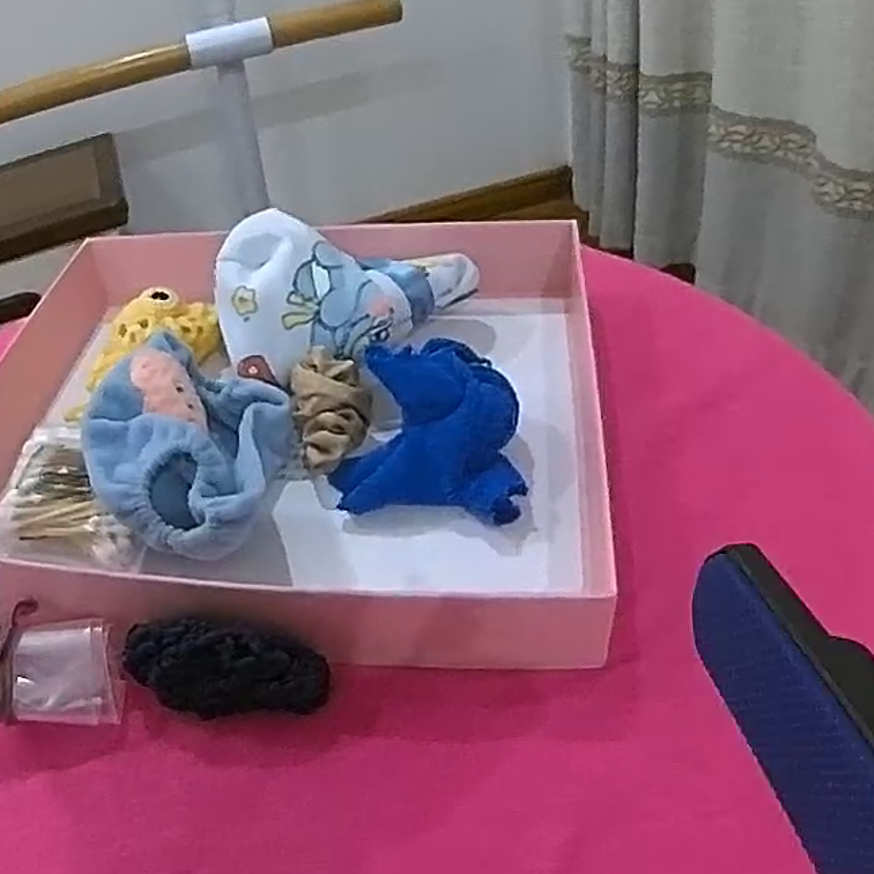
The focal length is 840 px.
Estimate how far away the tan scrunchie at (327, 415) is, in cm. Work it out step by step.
Actual size ≈ 4.8 cm
Edge pixels: (323, 348), (342, 459)
Size in pixels = √((342 - 323)² + (459 - 348)²) = 113 px
Depth = focal length × actual size / size in pixels = 840 × 4.8 / 113 = 35.7 cm
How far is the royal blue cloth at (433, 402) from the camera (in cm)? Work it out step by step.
Actual size ≈ 6.9 cm
Edge pixels: (426, 505), (438, 338)
Size in pixels = √((438 - 426)² + (505 - 338)²) = 167 px
Depth = focal length × actual size / size in pixels = 840 × 6.9 / 167 = 34.7 cm
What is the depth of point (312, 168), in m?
1.721
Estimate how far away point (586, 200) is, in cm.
170.4
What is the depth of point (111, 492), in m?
0.309
